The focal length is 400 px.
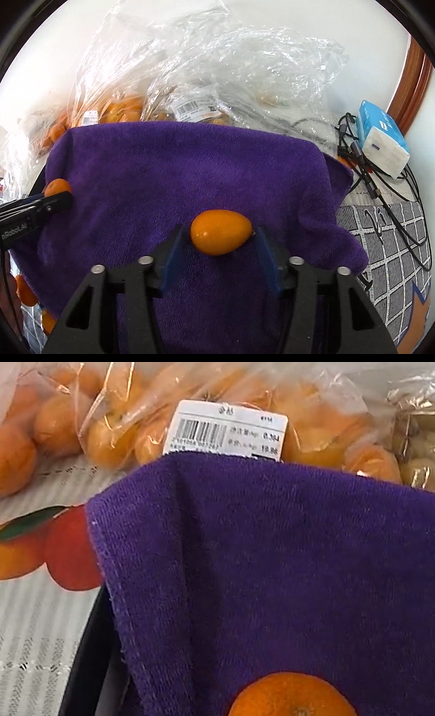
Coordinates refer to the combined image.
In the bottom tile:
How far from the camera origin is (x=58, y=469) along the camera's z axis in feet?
0.748

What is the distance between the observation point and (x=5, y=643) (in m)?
0.153

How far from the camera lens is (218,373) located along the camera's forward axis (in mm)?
195

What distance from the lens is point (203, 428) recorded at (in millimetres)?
187

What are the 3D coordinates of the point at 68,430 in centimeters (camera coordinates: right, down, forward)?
(-8.8, -6.6, 21.9)

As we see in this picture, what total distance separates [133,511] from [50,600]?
0.200 ft

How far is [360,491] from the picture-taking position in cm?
15.1

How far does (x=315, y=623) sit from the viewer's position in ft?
0.483

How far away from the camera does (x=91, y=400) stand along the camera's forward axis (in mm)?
213

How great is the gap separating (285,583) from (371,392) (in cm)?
12.7

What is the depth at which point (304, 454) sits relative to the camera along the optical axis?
0.175 meters

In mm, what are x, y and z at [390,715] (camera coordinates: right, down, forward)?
(59, 60, 121)

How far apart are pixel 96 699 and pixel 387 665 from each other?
104mm

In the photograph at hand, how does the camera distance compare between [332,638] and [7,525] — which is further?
[7,525]

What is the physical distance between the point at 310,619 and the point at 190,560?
0.167ft

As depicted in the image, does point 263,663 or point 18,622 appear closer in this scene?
point 263,663

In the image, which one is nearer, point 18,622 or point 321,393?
point 18,622
